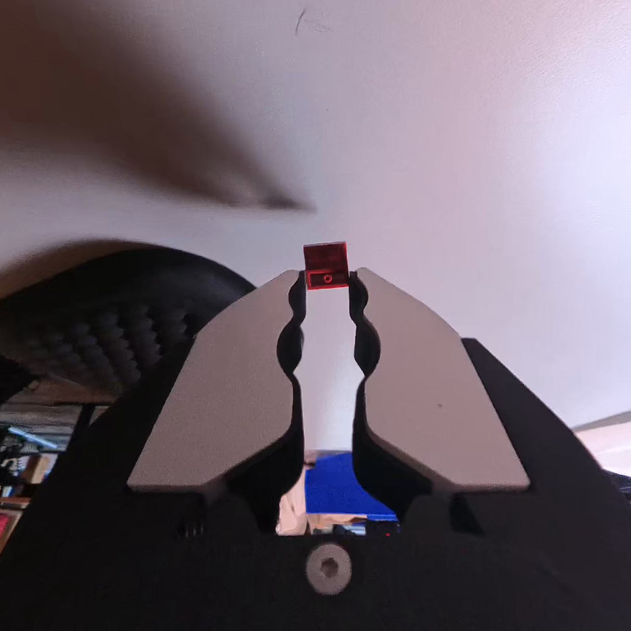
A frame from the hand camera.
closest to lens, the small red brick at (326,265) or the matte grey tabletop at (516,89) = matte grey tabletop
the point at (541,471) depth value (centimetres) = 6.5
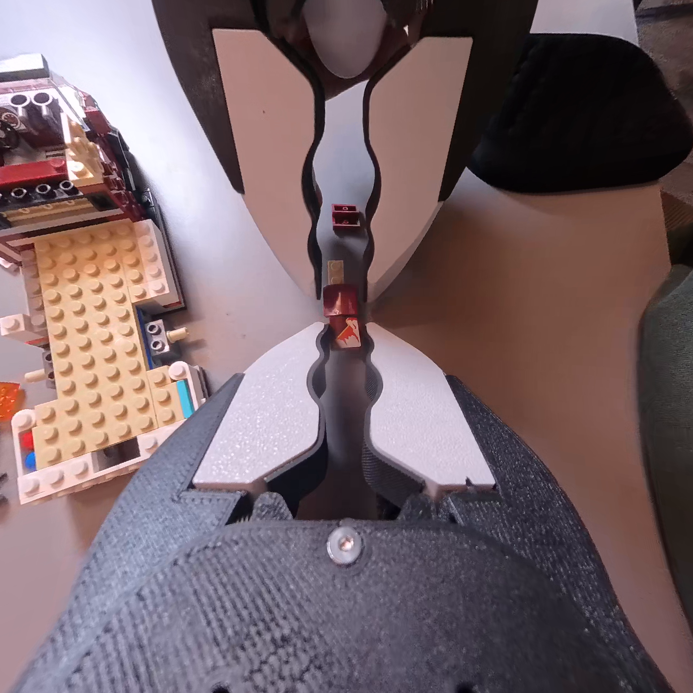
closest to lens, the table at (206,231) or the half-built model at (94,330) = half-built model
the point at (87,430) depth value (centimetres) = 11.2
